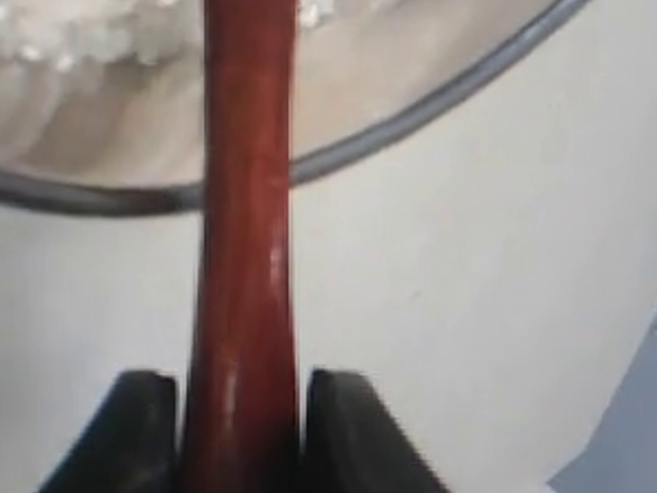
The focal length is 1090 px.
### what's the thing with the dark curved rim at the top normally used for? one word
Holding

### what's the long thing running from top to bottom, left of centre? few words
a reddish-brown wooden handle

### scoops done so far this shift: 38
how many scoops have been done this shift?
38 scoops have been done this shift.

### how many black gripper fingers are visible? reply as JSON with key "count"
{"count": 2}

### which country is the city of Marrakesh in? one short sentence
Marrakesh is in Morocco.

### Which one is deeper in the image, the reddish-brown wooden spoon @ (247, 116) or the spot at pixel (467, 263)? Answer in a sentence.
Comparing how far the spot at pixel (467, 263) and the reddish-brown wooden spoon @ (247, 116) are from the camera, the farther is the spot at pixel (467, 263).

